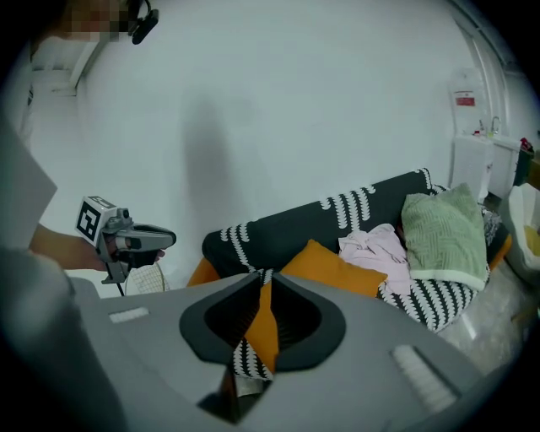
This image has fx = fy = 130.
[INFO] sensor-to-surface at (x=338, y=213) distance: 23.0 in
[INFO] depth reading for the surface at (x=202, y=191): 25.4 in
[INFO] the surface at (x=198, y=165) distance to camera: 22.8 in
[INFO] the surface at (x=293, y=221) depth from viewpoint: 25.1 in
